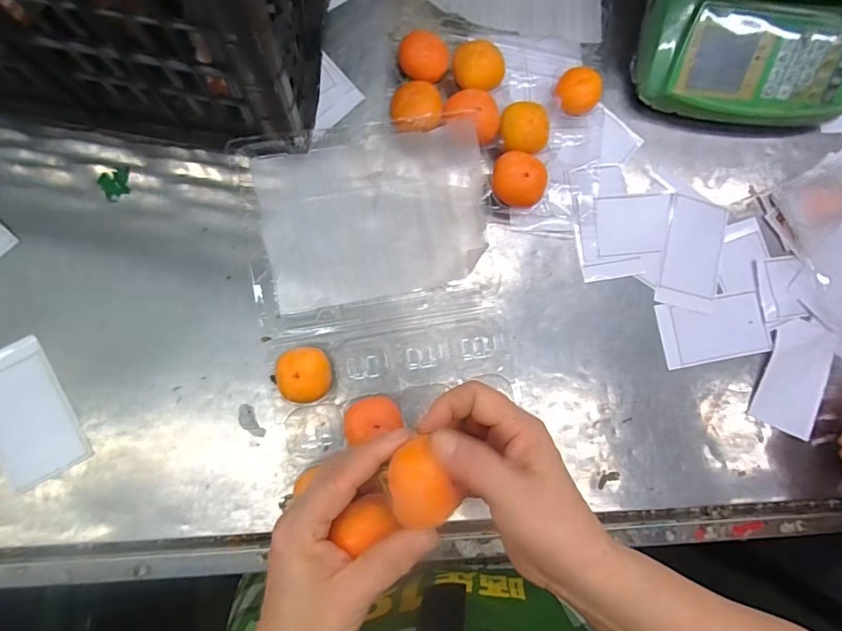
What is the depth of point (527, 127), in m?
0.45
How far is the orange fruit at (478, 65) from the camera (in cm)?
46.9
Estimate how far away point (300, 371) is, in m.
0.41
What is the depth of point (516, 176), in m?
0.45
